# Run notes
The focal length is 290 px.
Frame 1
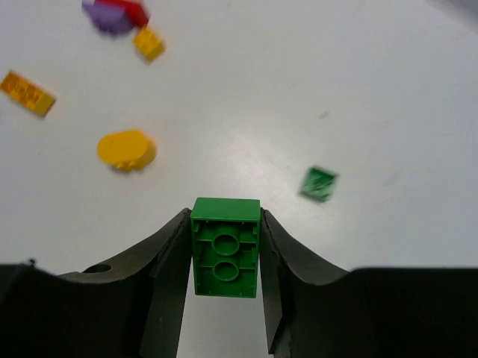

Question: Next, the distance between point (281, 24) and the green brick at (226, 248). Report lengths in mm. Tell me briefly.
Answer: Close to 359 millimetres.

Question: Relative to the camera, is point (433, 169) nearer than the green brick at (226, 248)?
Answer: Nope

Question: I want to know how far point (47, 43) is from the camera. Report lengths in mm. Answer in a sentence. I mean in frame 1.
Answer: It's about 418 millimetres away.

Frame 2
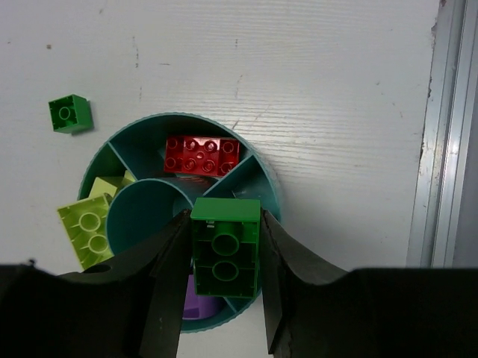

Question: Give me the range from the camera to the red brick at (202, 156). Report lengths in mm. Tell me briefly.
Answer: Close to 239 millimetres.

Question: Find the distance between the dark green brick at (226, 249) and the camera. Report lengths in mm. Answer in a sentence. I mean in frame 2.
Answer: It's 139 millimetres away.

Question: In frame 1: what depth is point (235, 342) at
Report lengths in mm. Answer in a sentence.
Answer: I'd estimate 330 millimetres.

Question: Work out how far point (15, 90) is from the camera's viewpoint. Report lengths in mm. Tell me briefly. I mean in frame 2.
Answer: Roughly 335 millimetres.

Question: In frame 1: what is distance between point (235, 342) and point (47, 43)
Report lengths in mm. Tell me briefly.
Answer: approx 479 millimetres

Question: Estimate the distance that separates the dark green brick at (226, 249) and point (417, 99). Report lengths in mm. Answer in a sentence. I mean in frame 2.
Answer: I'd say 219 millimetres.

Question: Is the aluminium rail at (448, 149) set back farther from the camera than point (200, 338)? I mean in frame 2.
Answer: Nope

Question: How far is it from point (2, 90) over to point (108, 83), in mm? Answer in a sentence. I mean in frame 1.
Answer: That's roughly 139 millimetres.

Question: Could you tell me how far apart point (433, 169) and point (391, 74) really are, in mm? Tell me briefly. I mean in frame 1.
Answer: Somewhere around 129 millimetres.

